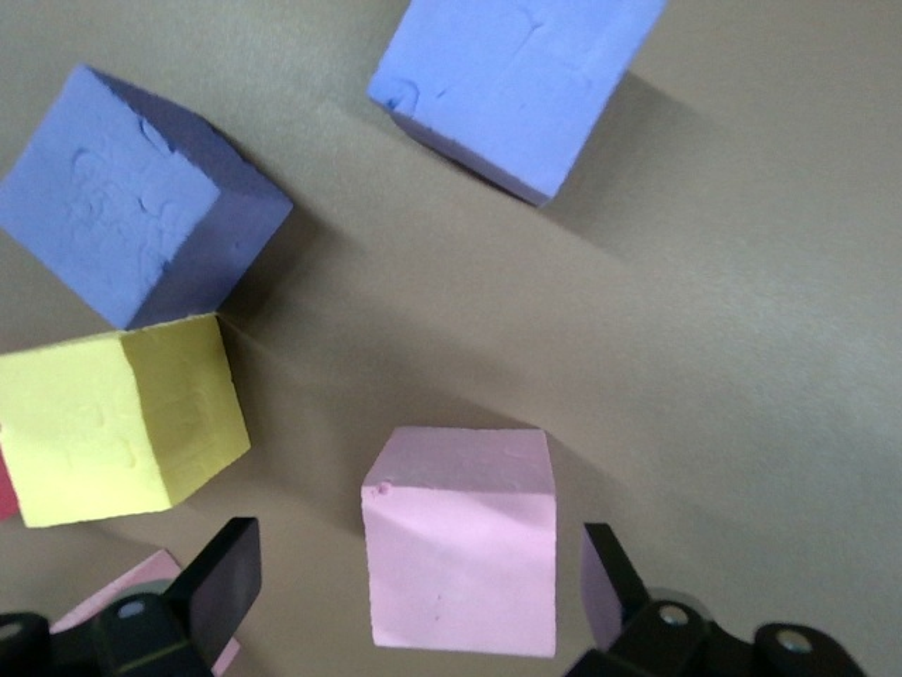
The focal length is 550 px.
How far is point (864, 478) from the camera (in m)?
0.22
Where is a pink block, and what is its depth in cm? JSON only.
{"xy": [460, 545], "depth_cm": 17.4}
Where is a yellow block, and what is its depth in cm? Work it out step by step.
Location: (120, 422)
Edges: (103, 333), (139, 514)
Apparent size = sqrt((139 - 103)^2 + (514 - 333)^2) = 185 px
Actual size ≈ 6.4 cm
Depth = focal length * actual size / apparent size = 550 * 6.4 / 185 = 19.0 cm
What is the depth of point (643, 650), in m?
0.09
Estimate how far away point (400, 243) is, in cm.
22.0
